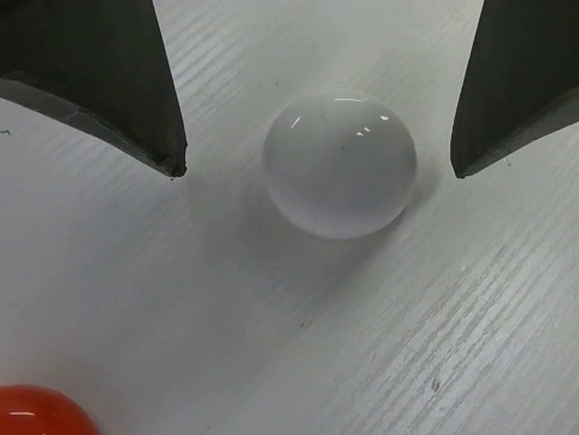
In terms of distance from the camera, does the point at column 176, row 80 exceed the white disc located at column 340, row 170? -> yes
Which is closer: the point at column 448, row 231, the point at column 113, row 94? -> point at column 113, row 94
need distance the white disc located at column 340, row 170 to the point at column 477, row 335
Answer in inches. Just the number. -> 2.6
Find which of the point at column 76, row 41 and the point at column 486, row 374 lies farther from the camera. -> point at column 486, row 374
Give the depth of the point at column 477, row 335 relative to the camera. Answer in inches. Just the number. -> 5.6
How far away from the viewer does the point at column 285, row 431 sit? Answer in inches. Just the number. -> 5.3
